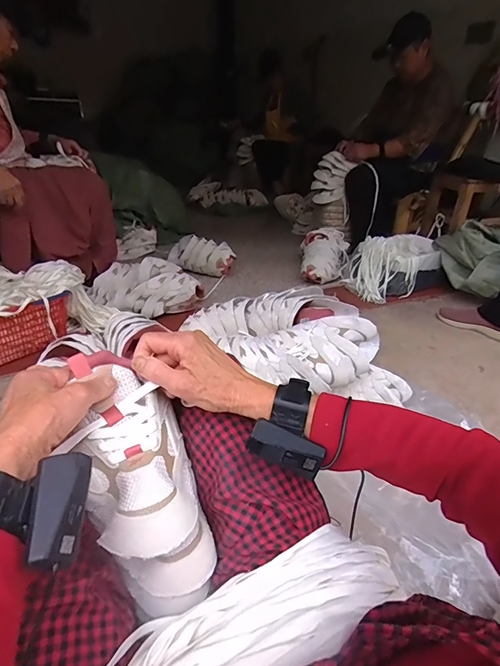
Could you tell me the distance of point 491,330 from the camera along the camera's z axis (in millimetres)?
1434

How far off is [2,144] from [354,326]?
47.38 inches

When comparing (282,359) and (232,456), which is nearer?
(232,456)

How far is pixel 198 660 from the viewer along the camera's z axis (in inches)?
11.64

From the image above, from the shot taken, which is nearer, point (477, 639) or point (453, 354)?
point (477, 639)

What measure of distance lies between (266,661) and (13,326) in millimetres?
1079

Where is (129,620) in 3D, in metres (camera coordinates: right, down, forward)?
(-0.107, 0.257, 0.366)

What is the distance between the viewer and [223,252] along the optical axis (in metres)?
1.734

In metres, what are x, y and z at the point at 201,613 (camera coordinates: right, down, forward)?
(-0.041, 0.240, 0.347)

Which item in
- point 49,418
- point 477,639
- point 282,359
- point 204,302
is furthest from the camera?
point 204,302

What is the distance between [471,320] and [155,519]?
4.809 ft

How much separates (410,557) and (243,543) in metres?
0.522

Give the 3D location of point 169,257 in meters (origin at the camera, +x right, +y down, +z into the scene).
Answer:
(-0.373, -0.354, 1.914)

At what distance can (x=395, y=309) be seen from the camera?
155.6 cm

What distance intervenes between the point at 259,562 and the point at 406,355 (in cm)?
106.6

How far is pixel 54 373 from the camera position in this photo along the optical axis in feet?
1.295

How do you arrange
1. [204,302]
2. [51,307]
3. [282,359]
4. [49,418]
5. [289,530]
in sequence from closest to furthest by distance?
[49,418], [289,530], [282,359], [51,307], [204,302]

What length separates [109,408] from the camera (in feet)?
1.310

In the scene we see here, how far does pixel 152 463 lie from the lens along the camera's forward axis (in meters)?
0.372

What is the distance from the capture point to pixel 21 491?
290 mm

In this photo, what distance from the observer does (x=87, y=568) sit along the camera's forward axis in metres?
0.358

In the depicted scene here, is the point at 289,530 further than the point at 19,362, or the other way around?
the point at 19,362

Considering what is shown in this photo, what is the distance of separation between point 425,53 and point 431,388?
4.827 feet
